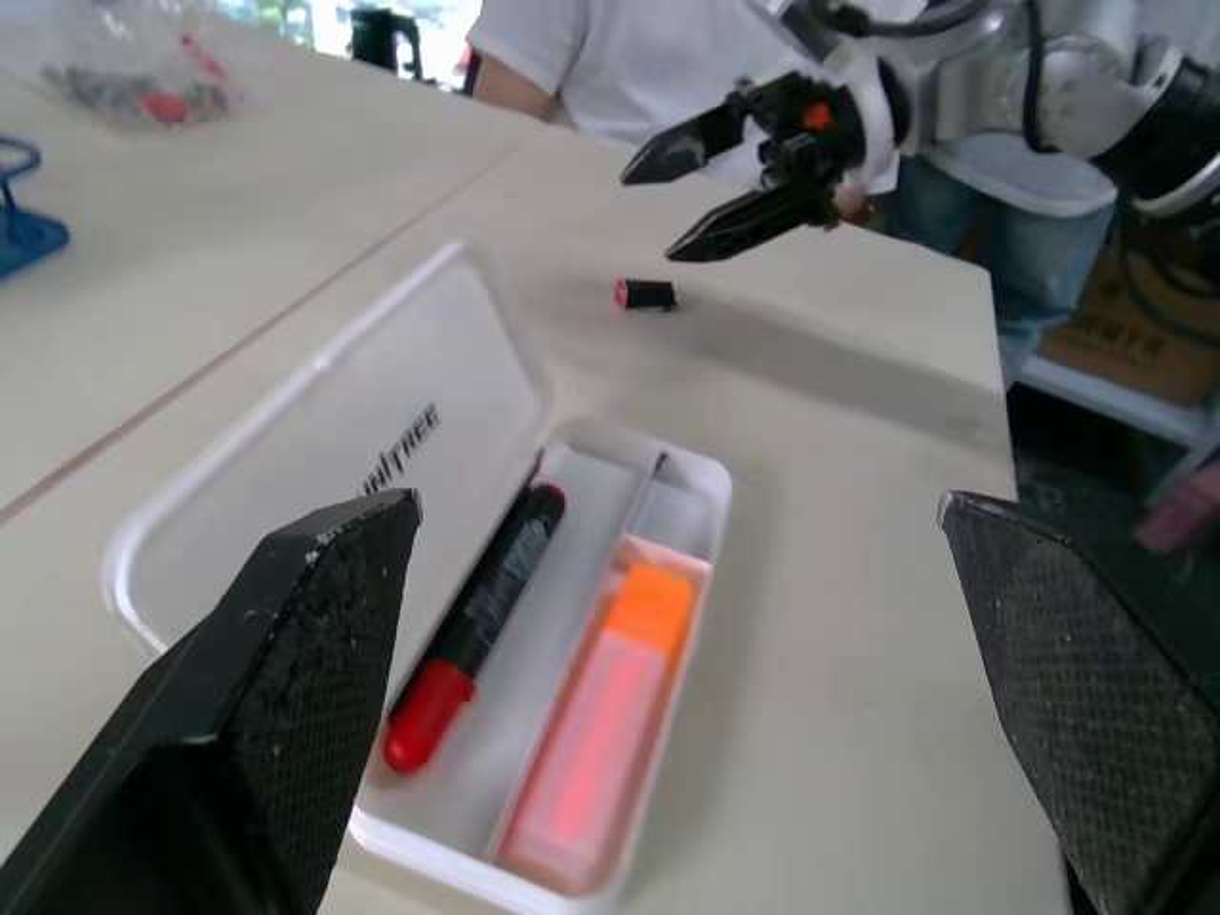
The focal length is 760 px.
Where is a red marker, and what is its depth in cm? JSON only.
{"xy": [439, 691], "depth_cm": 23.4}
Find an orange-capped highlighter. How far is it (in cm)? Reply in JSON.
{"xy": [565, 830], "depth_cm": 21.7}
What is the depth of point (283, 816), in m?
0.06
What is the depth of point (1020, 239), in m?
0.97
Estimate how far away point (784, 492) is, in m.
0.36
